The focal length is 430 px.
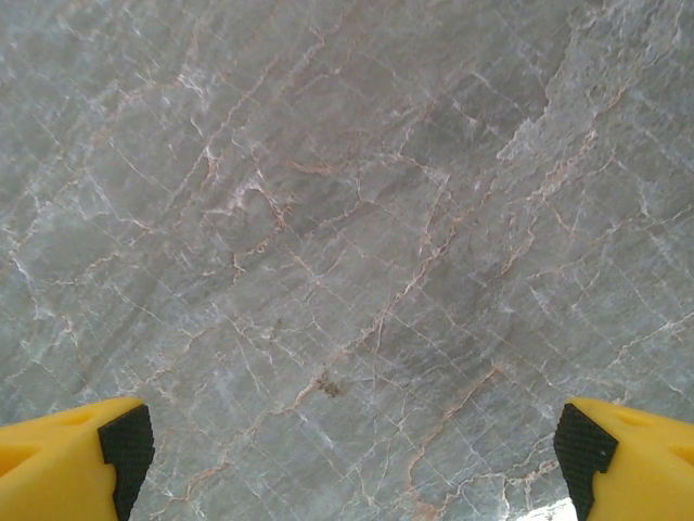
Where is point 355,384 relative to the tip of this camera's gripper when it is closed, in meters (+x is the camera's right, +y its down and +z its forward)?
(0.001, 0.021, 0.093)

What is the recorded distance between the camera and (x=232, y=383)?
20.3 cm

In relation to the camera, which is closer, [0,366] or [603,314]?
[603,314]

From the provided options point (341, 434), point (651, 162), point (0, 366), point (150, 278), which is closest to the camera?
point (651, 162)

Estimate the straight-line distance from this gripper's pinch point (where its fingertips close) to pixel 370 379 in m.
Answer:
0.09

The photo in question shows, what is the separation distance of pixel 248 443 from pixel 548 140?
188 millimetres

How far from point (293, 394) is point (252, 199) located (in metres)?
0.09

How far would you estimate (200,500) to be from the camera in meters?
0.20

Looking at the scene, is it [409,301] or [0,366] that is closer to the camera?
[409,301]

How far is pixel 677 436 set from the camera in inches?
2.81

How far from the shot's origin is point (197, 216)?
0.701 feet

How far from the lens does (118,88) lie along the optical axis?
23.3 cm

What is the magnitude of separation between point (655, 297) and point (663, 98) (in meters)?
0.08

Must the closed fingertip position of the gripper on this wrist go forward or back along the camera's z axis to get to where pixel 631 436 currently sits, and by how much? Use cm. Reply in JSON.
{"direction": "back", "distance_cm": 2.2}

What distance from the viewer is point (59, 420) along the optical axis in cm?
7.8

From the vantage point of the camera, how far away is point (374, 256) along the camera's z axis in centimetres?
18.8

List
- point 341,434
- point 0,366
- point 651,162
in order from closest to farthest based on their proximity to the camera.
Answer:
point 651,162, point 341,434, point 0,366

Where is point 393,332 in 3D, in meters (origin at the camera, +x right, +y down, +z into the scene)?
(0.018, 0.033, 0.183)

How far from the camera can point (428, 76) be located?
0.611 ft

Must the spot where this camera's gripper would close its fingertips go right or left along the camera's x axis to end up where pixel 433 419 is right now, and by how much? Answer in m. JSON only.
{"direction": "right", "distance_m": 0.034}

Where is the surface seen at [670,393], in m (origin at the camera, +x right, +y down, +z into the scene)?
(0.117, 0.050, 0.154)

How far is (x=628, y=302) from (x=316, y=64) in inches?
6.64

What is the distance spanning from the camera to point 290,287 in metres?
0.20

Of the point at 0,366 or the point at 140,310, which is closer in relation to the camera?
the point at 140,310

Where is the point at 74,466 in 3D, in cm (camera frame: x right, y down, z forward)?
(-4.6, 3.5, 6.9)

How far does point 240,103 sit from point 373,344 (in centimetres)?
13.5

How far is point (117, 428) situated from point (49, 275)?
0.20 m
